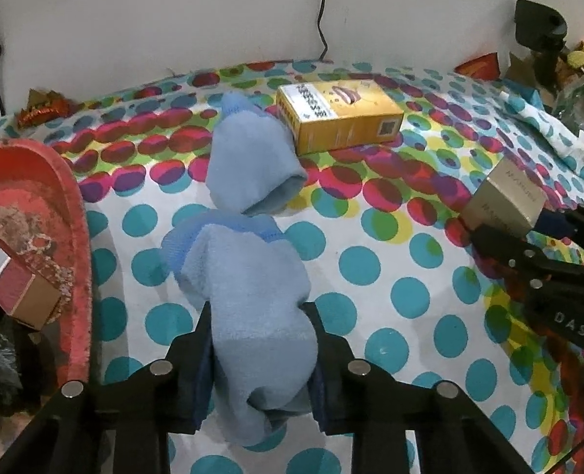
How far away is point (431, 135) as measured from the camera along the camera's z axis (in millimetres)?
236

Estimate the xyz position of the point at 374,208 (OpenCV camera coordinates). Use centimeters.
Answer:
(5.3, -1.8, 18.6)

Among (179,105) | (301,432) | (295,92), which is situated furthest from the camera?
(179,105)

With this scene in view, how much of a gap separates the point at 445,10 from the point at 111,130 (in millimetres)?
390

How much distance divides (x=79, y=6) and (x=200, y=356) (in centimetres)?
31.2

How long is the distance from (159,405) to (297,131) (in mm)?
174

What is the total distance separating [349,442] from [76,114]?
0.348 metres

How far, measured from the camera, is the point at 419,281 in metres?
0.160

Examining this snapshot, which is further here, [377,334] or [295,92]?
[295,92]

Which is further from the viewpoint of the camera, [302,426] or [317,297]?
[317,297]

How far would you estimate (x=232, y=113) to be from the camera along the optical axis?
162mm

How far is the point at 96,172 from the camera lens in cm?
18.8

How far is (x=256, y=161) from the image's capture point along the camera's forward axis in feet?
0.504

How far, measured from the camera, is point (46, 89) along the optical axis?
8.47 inches

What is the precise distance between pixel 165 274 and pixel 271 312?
0.085 meters

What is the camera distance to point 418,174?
20.7 centimetres

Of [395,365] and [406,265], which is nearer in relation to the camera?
[395,365]

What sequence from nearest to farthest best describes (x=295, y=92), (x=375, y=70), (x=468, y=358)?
(x=468, y=358) < (x=295, y=92) < (x=375, y=70)

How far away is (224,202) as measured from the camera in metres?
0.165

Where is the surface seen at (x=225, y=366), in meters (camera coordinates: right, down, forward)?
(-0.019, 0.038, 0.082)

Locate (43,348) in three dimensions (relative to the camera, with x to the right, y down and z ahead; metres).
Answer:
(-0.136, 0.064, 0.116)

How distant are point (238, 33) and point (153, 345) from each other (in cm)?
28.2

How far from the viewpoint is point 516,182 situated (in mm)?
151
